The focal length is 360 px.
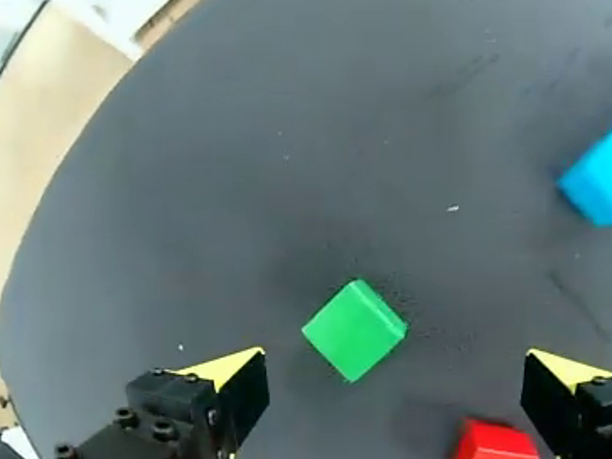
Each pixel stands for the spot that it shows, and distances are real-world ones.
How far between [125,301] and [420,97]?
0.22 metres

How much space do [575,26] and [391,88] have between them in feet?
0.41

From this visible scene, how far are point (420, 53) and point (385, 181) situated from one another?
0.246ft

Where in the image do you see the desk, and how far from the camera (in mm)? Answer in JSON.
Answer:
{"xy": [346, 117], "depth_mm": 176}

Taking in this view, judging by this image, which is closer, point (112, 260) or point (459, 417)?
point (459, 417)

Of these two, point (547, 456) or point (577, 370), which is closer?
point (577, 370)

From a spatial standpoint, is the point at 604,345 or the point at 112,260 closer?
the point at 604,345

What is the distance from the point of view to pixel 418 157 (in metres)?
0.16

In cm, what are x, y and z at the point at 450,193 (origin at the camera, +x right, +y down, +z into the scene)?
(6.8, -1.7, 15.7)

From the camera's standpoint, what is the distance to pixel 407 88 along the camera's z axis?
0.17 meters

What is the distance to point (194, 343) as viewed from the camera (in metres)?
0.19

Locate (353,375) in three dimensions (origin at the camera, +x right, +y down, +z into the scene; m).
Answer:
(0.017, 0.059, 0.135)

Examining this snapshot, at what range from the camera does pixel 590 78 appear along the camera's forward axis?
13.6cm

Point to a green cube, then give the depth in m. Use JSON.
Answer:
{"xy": [356, 331], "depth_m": 0.137}

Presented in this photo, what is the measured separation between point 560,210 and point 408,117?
0.09 meters

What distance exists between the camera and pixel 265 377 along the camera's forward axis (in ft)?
0.37

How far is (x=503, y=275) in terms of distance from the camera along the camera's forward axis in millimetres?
145

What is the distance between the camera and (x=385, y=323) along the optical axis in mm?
134

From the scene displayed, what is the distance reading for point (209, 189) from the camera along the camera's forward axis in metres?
0.20
